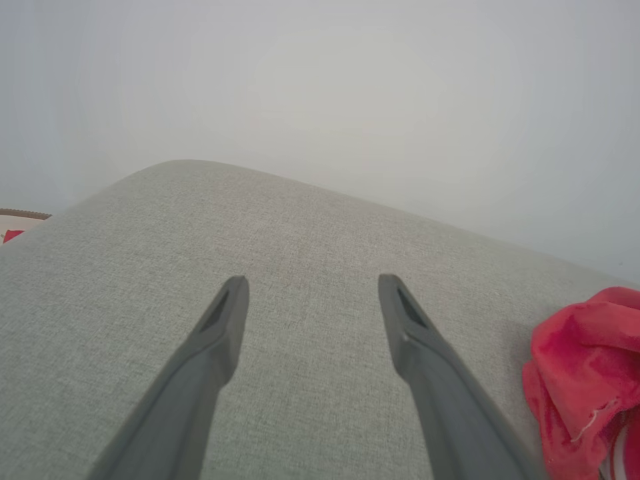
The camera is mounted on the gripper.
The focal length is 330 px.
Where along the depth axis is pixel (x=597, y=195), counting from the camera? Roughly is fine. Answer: 59 centimetres
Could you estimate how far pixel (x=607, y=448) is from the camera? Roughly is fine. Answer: 18 centimetres
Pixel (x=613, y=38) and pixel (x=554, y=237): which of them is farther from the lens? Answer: pixel (x=554, y=237)
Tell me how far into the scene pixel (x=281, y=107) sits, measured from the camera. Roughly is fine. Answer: 56 centimetres
